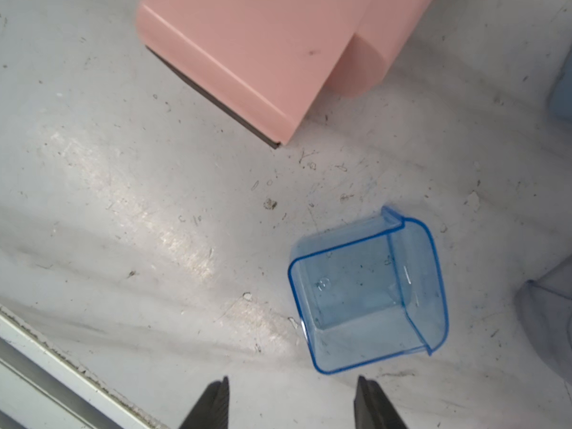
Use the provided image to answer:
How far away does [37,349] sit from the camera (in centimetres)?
15.0

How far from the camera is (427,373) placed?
0.164 meters

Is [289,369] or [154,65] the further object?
[289,369]

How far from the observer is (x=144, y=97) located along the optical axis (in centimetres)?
13.3

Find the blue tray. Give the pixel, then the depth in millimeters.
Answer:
(368, 292), 154 millimeters

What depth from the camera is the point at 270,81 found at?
83 millimetres

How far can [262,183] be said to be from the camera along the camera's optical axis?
142 millimetres

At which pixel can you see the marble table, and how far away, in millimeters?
[97, 189], 138 millimeters

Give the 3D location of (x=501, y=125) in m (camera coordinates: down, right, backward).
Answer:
(-0.038, 0.099, -0.143)

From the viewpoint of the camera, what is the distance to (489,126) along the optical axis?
14.3cm

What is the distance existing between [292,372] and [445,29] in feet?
0.534

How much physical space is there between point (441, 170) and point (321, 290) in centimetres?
7.7

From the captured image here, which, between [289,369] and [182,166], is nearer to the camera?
[182,166]

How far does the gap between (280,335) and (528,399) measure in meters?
0.143

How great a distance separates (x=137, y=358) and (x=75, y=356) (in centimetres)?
2.8

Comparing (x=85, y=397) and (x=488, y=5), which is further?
(x=85, y=397)

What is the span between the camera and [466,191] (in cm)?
14.8

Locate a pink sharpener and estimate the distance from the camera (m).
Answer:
(269, 26), 0.081 m

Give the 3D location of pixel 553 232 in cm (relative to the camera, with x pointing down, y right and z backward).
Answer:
(0.9, 13.3, -15.5)

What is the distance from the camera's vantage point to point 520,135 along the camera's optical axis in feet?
0.475
